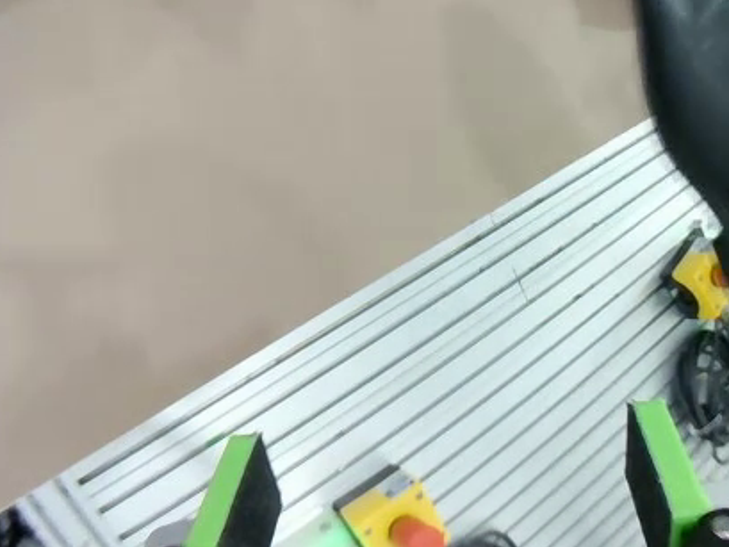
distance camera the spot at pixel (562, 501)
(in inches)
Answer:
27.7 in, roughly.
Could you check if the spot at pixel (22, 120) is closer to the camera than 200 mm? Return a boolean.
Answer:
False
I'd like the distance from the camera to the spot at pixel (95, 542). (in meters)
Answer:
I'd say 0.499 m.
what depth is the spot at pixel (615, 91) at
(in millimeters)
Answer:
Its depth is about 543 mm.
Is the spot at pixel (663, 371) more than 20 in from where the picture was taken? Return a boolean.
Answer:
True
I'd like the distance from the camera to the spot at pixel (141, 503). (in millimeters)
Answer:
Somewhere near 518 mm.
